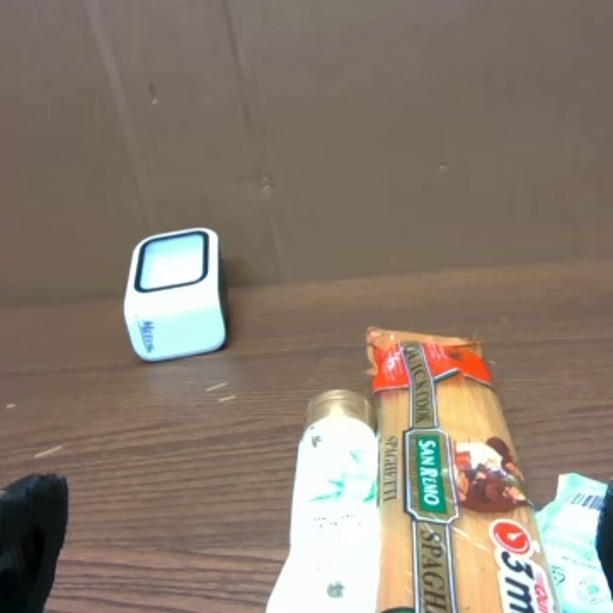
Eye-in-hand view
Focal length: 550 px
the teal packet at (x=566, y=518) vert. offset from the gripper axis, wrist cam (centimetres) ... down: 14.5
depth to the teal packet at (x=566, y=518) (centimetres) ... 28.1
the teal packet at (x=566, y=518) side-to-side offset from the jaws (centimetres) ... right: 12.0
